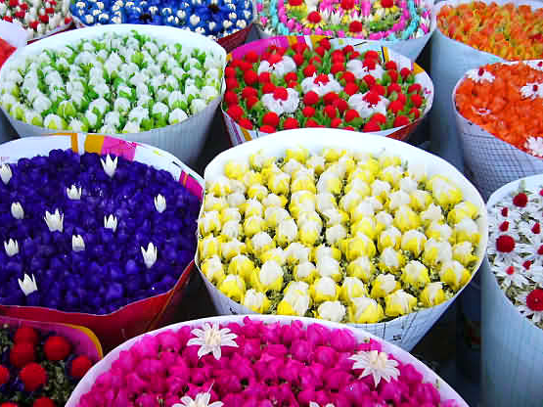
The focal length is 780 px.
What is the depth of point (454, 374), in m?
1.123
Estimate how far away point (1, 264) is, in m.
0.899
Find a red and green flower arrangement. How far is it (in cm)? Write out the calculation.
Pixel: (321, 89)
Edges: (227, 85), (430, 93)
Size in the image = sqrt((430 - 227)^2 + (93 - 85)^2) = 203 px
Actual size ≈ 29.7 cm
Distance = focal length * actual size / size in the image = 780 * 29.7 / 203 = 114.1 cm
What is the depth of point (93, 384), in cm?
76.8
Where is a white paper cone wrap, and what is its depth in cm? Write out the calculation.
Pixel: (368, 145)
Edges: (250, 141), (464, 288)
Size in the image = sqrt((464 - 250)^2 + (288 - 141)^2) = 260 px
Actual size ≈ 33.2 cm
Distance = focal length * actual size / size in the image = 780 * 33.2 / 260 = 99.6 cm
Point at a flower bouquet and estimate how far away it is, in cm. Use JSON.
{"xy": [64, 234], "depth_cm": 93.9}
